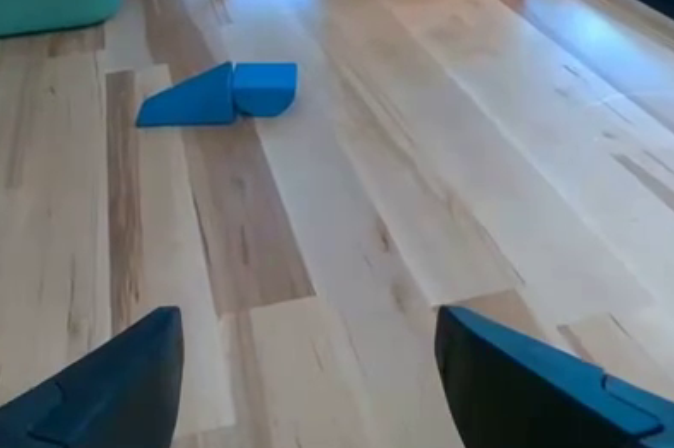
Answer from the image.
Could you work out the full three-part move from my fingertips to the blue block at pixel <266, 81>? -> 0.4 inches left, 1.0 inches up, 9.6 inches forward
